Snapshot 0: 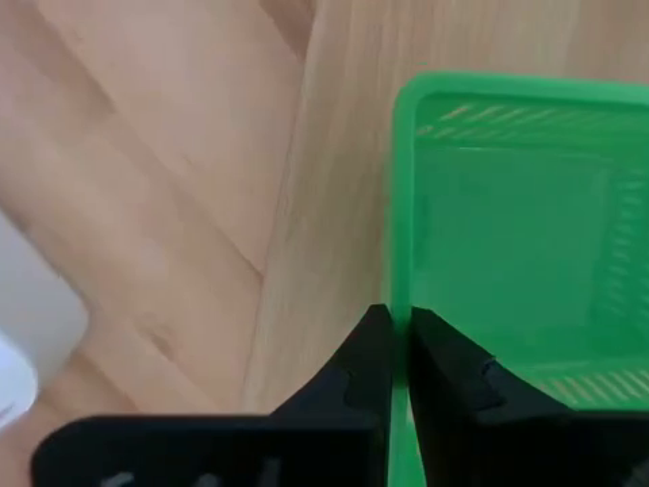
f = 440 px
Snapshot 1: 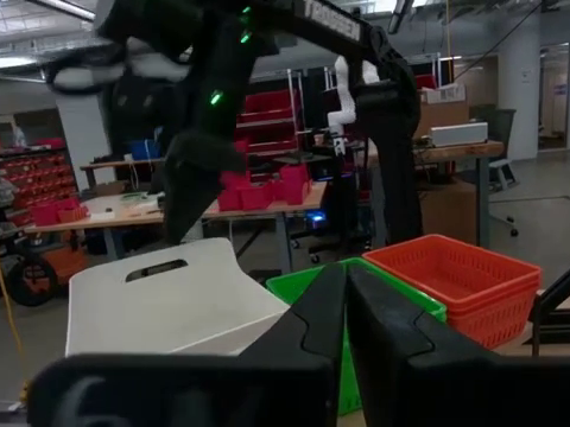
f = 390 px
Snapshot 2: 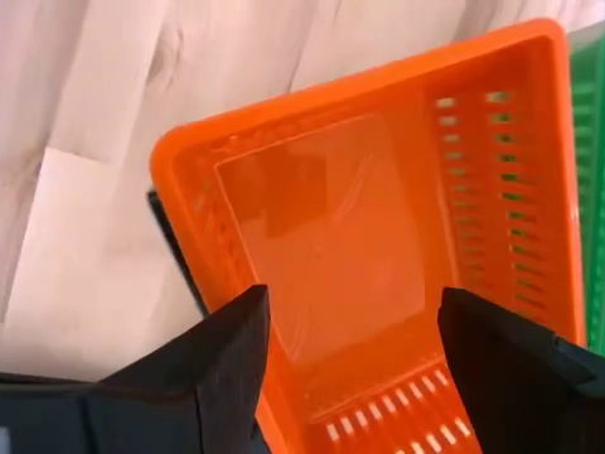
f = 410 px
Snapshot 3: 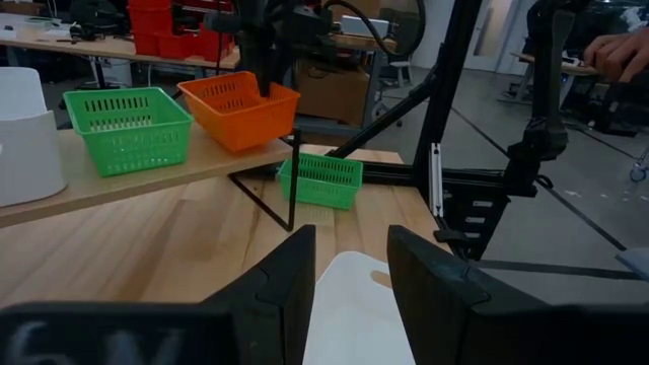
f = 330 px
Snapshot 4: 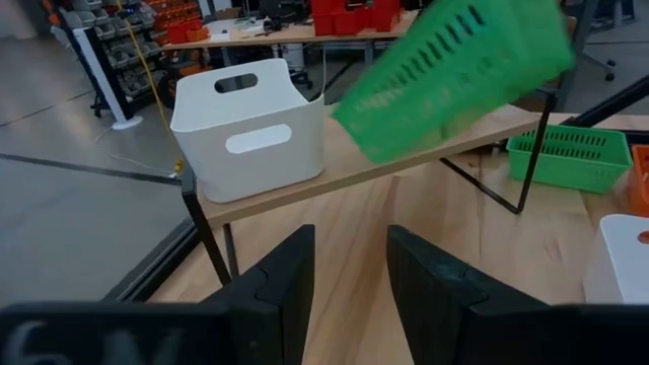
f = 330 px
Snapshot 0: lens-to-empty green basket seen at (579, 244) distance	0.191 metres
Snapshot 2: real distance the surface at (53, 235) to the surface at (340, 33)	0.245 metres
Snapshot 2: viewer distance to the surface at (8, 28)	0.248 metres
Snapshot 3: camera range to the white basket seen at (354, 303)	0.425 metres
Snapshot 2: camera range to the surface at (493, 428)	0.078 metres
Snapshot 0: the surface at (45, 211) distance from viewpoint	0.301 metres
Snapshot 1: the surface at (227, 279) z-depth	0.390 metres
